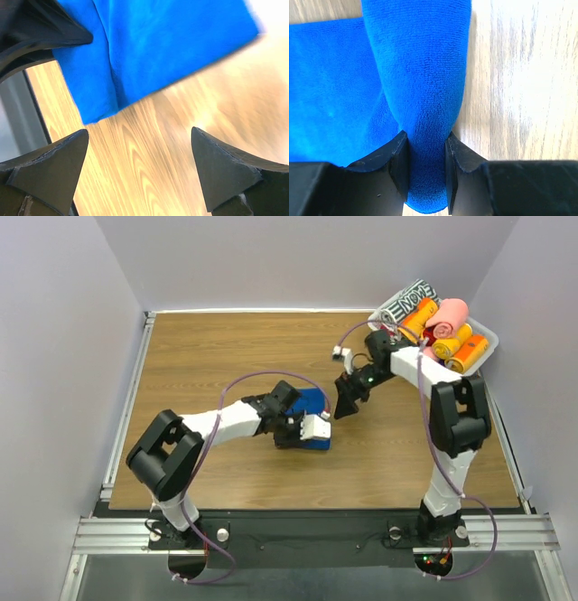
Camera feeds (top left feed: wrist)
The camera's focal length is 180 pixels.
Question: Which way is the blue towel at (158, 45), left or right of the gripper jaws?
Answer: right

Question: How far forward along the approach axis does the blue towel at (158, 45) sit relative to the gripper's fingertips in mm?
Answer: 97

